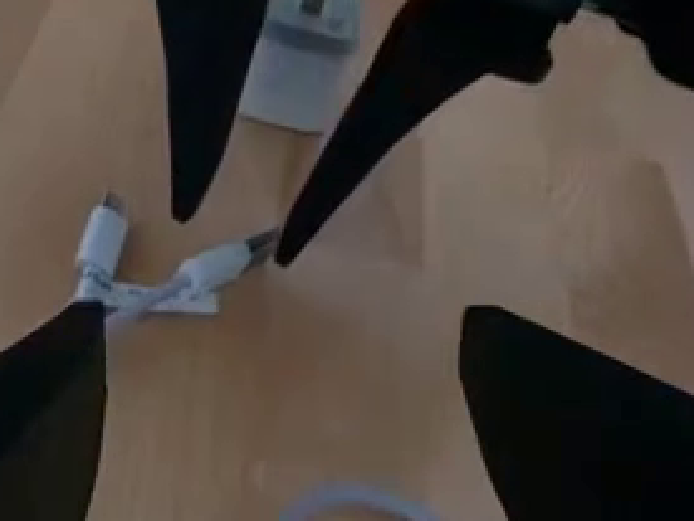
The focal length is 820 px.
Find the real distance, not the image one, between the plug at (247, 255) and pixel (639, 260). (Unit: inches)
approx. 5 in
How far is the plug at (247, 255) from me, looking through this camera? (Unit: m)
approx. 0.21 m
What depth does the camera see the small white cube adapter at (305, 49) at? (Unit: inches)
approx. 9 in
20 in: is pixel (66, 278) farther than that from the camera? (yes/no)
no
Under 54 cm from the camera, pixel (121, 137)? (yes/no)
yes
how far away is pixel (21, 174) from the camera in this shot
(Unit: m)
approx. 0.21 m
